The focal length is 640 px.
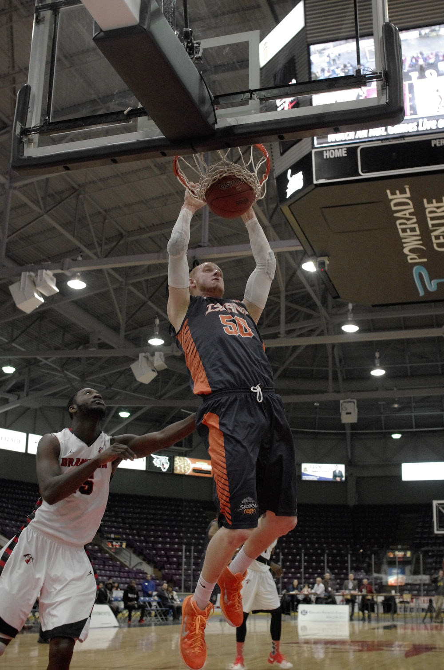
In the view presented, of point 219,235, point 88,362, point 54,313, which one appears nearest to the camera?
point 219,235

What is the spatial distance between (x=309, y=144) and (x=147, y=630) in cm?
1008

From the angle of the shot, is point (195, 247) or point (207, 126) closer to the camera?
point (207, 126)

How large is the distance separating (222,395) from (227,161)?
5.13 ft

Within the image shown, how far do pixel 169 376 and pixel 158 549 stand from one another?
686cm

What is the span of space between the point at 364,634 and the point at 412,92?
9541mm

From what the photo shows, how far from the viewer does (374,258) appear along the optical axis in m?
6.23

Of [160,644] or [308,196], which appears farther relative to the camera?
[160,644]

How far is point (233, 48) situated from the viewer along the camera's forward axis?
4.07m

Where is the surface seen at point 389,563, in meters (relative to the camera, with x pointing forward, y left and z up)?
(25.84, -6.78, -9.23)

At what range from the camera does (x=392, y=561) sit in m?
25.8

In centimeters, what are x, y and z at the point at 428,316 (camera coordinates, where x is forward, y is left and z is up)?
(2147, -693, 63)

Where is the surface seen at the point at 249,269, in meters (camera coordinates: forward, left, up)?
(17.78, -0.77, 1.82)

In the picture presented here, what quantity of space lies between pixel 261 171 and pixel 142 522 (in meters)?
23.7

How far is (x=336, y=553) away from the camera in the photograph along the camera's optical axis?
26.4 m

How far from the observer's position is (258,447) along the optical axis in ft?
10.2

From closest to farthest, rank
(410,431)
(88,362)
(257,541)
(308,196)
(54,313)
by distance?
(257,541)
(308,196)
(54,313)
(88,362)
(410,431)

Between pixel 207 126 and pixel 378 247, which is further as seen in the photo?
pixel 378 247

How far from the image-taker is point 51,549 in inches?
137

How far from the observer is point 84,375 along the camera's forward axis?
20891 millimetres

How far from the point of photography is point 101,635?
417 inches

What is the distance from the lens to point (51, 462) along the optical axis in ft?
11.9

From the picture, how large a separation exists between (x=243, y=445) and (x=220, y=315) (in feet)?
2.61
